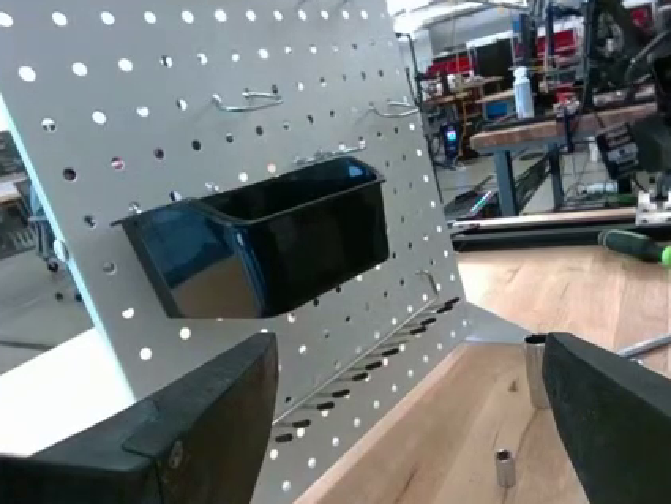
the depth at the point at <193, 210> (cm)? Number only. 21.9
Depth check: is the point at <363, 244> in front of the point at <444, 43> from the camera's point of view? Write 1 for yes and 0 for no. 1
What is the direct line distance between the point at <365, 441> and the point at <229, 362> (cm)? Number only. 34.3
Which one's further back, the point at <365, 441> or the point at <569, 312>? point at <569, 312>
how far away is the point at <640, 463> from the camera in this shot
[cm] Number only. 7.1
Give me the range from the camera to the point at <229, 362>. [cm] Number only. 8.9
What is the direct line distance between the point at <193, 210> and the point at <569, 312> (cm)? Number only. 43.7
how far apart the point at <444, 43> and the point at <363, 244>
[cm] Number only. 503.8
